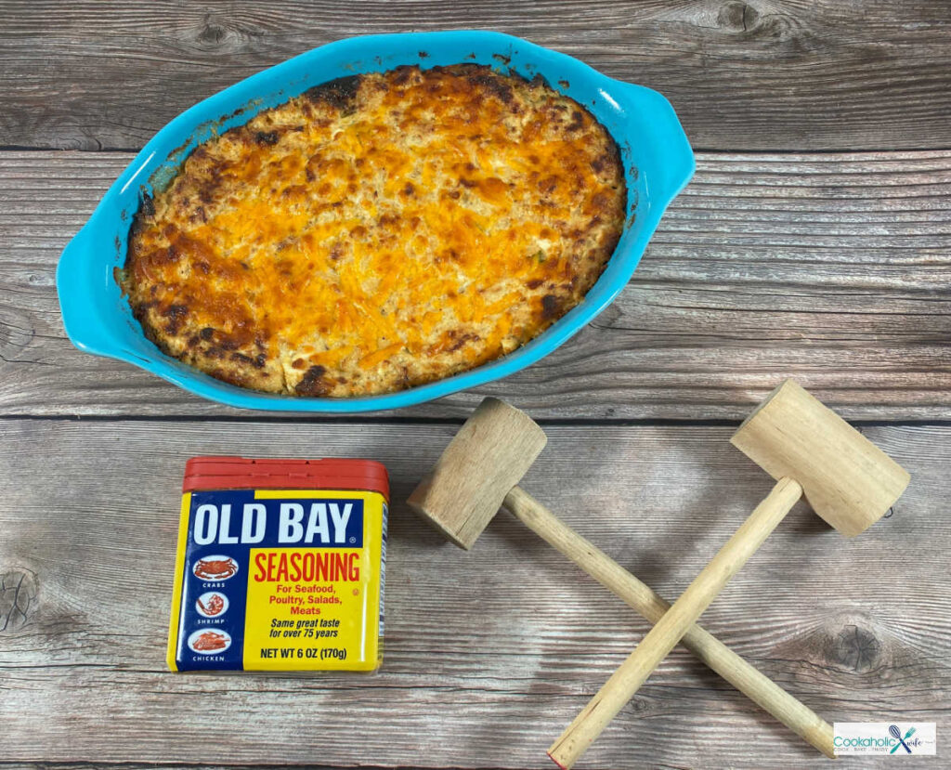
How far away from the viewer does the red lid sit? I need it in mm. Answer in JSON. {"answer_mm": 450}
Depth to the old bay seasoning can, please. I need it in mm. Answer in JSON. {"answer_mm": 441}
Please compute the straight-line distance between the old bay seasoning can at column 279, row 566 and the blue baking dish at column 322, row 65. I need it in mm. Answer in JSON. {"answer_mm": 219}
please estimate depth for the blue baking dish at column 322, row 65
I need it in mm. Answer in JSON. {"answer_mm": 482}
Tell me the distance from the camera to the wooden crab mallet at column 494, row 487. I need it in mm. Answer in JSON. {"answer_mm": 461}
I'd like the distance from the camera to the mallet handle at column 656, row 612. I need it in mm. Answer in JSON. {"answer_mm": 458}
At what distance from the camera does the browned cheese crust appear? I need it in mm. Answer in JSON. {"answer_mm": 467}
